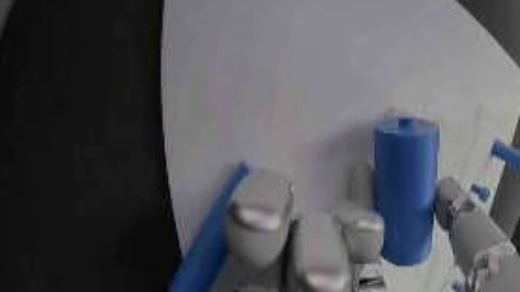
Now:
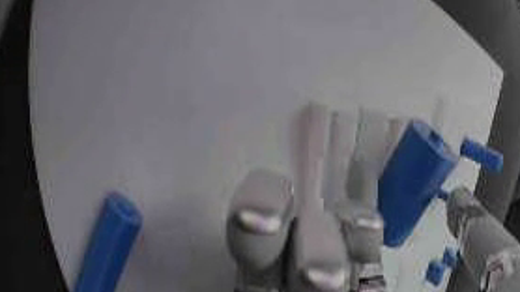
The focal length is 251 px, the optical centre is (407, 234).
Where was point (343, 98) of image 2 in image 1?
[411, 101]
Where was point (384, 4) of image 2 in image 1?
[444, 24]
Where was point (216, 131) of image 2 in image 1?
[319, 119]
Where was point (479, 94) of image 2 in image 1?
[508, 99]
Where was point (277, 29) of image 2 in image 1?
[370, 40]
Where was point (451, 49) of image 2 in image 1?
[489, 61]
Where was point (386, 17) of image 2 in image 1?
[444, 35]
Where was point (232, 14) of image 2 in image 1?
[339, 23]
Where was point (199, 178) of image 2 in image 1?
[301, 156]
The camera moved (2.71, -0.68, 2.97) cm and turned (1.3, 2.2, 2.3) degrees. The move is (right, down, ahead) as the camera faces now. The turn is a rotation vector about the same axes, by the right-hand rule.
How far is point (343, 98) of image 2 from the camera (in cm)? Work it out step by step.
In image 1: (411, 101)
Lens distortion: too large to triangulate
Depth by eye ≈ 12.1 cm
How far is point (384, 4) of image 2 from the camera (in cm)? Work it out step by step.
In image 1: (444, 24)
Lens distortion: too large to triangulate
Depth by eye ≈ 11.7 cm
